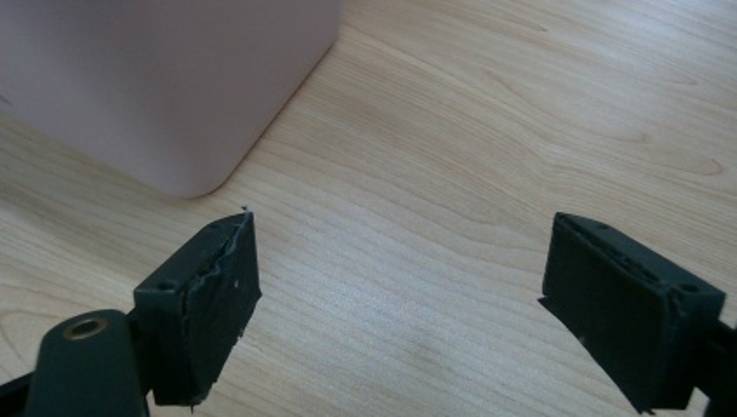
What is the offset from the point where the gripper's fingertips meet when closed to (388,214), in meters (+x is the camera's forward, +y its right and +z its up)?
(0.067, 0.001, 0.003)

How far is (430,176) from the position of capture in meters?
0.190

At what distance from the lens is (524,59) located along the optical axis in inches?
9.16

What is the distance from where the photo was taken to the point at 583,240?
82 mm

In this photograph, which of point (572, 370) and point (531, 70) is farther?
point (531, 70)

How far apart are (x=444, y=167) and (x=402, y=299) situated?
7.2 cm

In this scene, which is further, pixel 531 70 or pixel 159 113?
pixel 531 70

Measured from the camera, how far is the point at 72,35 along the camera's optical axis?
83 mm

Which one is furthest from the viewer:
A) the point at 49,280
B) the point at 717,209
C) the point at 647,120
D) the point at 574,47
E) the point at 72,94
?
the point at 574,47

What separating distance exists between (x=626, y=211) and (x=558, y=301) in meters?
0.132

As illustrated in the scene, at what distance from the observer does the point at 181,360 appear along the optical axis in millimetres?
65

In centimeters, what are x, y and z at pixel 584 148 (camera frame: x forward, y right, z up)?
(20.6, 11.9, 3.3)

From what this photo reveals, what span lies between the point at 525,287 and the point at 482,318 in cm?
2.6

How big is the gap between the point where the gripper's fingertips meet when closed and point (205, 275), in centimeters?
5.8

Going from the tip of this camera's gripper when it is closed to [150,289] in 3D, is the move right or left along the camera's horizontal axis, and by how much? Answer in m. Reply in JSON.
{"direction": "left", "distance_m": 0.045}

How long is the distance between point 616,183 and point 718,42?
15.7 centimetres

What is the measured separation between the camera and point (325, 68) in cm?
21.7

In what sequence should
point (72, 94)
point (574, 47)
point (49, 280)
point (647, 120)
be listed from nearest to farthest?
point (72, 94) < point (49, 280) < point (647, 120) < point (574, 47)

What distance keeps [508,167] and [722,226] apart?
11.1cm

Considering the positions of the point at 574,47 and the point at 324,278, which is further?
the point at 574,47

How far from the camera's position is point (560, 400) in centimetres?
14.9

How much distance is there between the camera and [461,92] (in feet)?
0.711

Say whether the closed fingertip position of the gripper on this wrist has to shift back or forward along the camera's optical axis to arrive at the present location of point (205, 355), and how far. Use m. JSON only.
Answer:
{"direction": "back", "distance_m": 0.042}

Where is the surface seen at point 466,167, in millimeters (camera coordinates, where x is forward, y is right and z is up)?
(194, 51, 21)

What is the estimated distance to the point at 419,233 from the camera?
0.176 m

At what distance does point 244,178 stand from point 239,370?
8.6cm

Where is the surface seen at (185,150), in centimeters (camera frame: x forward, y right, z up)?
(14.8, -7.2, 2.3)
